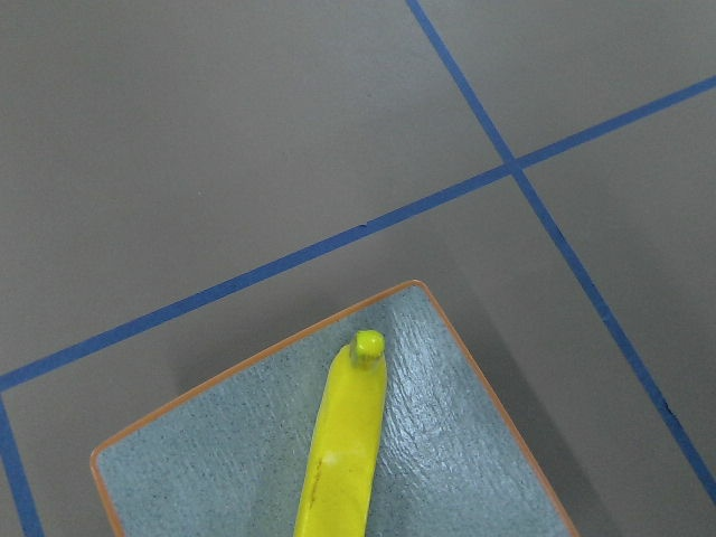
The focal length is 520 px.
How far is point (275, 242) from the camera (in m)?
0.382
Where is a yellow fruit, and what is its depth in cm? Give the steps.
Location: (333, 503)
Endpoints: (314, 430), (378, 440)
Size in the image = sqrt((378 - 314)**2 + (440 - 430)**2) = 65 px
Actual size ~ 3.4 cm
Distance from the camera = focal length * actual size / size in the image = 520 * 3.4 / 65 = 27.2 cm
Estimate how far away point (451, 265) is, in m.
0.392
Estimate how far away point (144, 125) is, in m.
0.398
